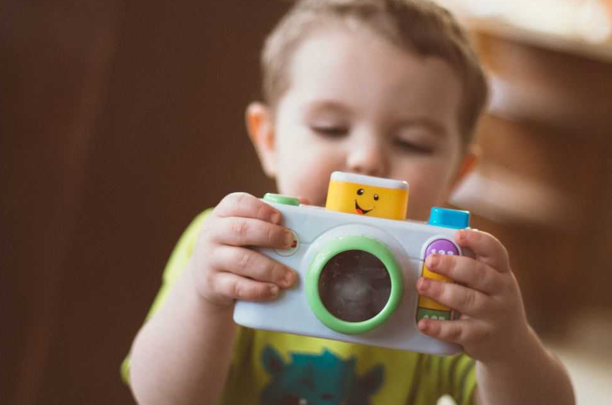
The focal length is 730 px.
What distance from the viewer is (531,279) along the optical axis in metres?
1.77

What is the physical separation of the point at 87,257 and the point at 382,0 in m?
0.43

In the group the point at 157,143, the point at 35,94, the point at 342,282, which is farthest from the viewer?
the point at 157,143

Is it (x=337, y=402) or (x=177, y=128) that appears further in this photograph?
(x=177, y=128)

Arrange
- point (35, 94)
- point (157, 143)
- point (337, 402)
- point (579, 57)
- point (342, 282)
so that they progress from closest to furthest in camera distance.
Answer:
point (342, 282) → point (337, 402) → point (35, 94) → point (157, 143) → point (579, 57)

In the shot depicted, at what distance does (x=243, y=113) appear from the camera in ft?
3.08

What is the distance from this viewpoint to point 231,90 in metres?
0.94

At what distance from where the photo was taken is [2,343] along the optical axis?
0.72 meters

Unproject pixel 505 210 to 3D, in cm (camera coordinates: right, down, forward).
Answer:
(48, 2, 176)

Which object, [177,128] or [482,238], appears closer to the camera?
[482,238]

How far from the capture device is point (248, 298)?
1.26ft

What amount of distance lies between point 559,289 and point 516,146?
367 mm

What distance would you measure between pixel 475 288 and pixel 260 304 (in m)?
0.11

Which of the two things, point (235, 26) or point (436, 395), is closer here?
point (436, 395)

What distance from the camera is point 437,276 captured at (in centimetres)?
38

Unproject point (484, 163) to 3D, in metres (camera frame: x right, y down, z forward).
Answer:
(0.43, -0.09, 1.77)

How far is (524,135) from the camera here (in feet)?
5.69

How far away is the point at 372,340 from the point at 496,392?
134 mm

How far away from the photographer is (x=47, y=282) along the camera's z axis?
0.77 metres

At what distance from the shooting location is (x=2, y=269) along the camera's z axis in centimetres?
72

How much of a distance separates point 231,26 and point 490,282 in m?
0.66

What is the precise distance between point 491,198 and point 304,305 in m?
1.46

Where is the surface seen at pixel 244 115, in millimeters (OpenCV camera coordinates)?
(-80, -113, 937)
